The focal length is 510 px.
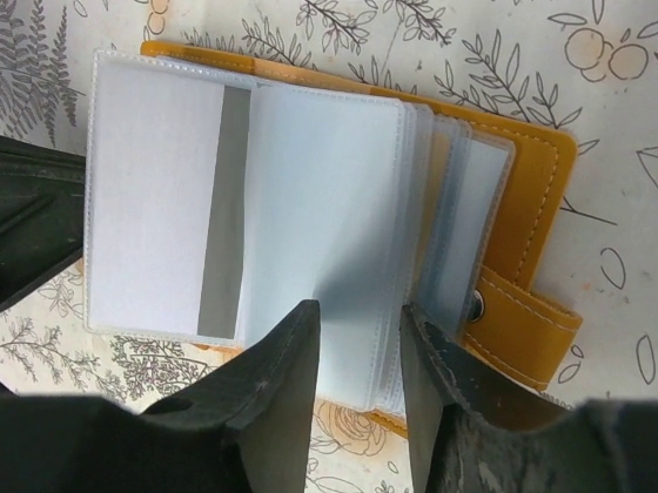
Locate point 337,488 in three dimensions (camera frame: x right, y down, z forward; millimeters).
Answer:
(3, 89, 185)

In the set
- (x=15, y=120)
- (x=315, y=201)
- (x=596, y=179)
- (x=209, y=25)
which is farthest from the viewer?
(x=15, y=120)

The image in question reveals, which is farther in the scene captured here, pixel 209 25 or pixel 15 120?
pixel 15 120

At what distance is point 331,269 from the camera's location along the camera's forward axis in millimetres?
148

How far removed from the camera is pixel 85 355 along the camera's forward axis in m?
0.261

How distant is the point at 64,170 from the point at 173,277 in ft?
0.209

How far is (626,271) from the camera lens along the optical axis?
12.2 cm

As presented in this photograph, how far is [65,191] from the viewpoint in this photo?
0.187m

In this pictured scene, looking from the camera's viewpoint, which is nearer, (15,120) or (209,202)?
(209,202)

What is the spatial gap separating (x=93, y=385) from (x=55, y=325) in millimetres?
38

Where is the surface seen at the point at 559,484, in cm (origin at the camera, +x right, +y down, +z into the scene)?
(1.7, 1.8, 3.7)

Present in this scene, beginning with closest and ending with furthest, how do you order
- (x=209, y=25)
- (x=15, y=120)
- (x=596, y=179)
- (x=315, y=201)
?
(x=596, y=179) < (x=315, y=201) < (x=209, y=25) < (x=15, y=120)

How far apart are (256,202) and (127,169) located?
0.125ft

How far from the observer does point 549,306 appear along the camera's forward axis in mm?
132

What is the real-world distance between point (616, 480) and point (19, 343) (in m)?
0.330

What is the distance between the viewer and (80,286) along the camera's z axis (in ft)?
0.827

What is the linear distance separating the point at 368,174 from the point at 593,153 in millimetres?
57

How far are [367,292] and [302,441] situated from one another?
0.163 feet

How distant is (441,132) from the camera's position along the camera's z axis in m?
0.133

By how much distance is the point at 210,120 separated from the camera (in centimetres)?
14.8

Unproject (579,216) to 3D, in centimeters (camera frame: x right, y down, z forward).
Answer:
(6.4, -0.8, 12.6)

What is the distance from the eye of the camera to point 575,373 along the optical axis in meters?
0.133

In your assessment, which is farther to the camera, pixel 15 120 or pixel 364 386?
pixel 15 120
